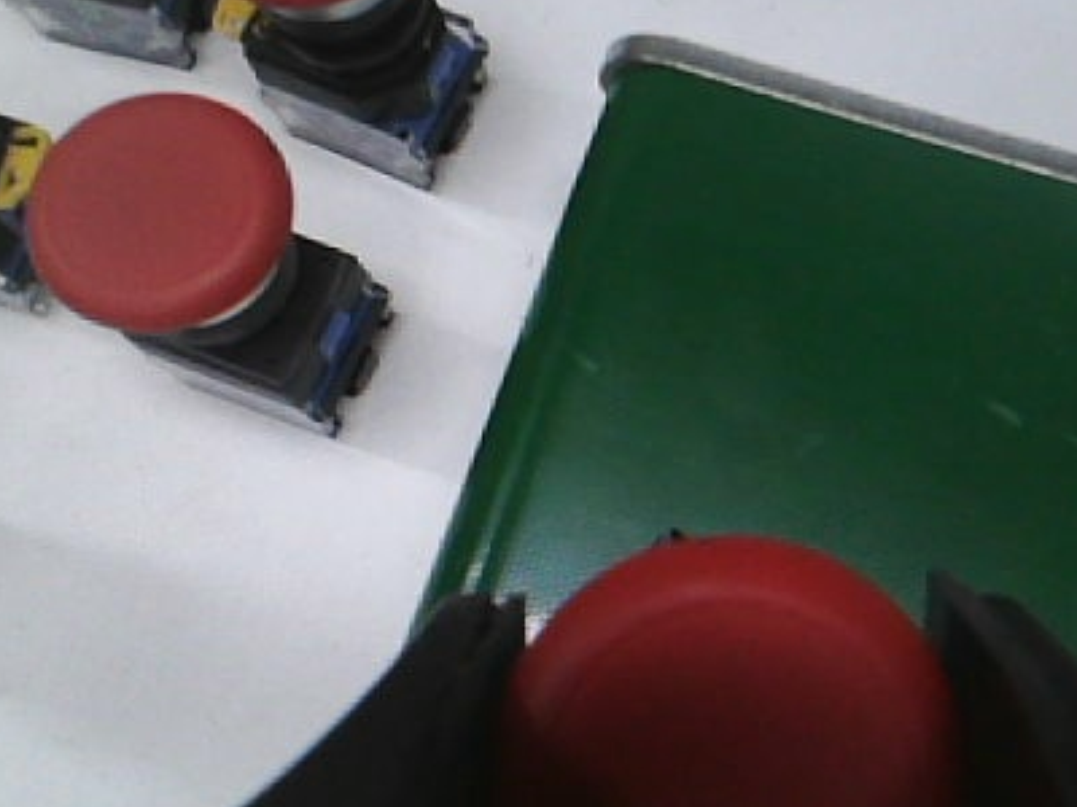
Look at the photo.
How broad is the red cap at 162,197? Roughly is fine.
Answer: Probably around 37 mm.
